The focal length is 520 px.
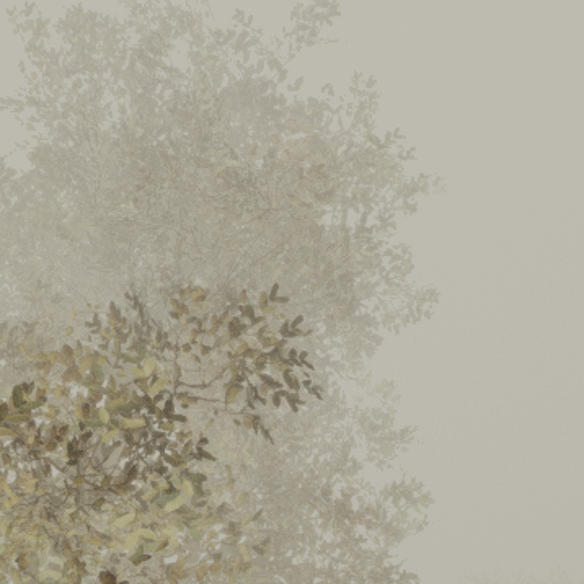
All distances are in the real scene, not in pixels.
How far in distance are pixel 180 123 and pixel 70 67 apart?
8.81 ft

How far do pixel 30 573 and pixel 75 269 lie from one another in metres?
7.99

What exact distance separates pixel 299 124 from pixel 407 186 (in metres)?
2.07

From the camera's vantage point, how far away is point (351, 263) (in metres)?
8.68

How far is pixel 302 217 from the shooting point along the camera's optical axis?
274 inches

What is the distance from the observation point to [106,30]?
966cm

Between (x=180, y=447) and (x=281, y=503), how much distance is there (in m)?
2.27

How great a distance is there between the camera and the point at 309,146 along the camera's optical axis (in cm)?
921

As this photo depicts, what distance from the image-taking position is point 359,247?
7.73m

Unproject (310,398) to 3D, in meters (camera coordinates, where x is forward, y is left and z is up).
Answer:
(10.12, -0.34, -2.12)

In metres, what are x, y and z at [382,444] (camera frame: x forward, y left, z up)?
(11.13, -1.92, -3.32)

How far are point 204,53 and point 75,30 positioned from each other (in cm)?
338

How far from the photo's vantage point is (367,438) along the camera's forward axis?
10.8 meters

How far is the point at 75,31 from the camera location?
358 inches

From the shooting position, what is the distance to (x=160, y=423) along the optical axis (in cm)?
344

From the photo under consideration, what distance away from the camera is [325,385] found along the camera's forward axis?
9866mm

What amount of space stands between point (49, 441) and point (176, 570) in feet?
5.49

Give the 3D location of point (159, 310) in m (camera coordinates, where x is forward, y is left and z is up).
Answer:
(9.50, 2.48, -0.37)
